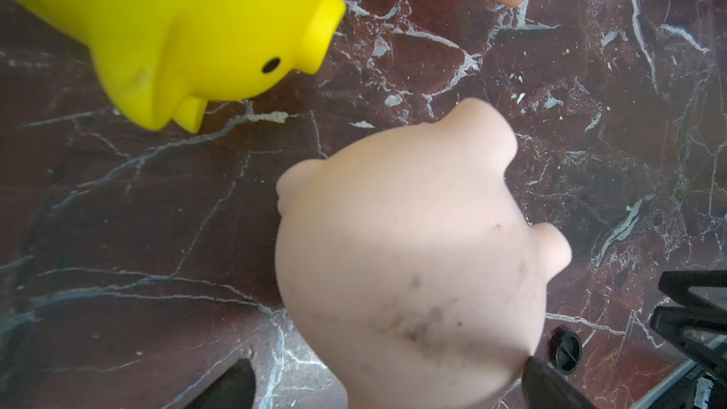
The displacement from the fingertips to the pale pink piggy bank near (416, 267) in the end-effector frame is 0.9 centimetres to the right, 3.8 centimetres up and 0.4 centimetres forward.
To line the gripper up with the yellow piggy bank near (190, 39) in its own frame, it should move 5.4 centimetres to the left and 9.5 centimetres up.
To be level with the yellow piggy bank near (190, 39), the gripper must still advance 2.4 centimetres.
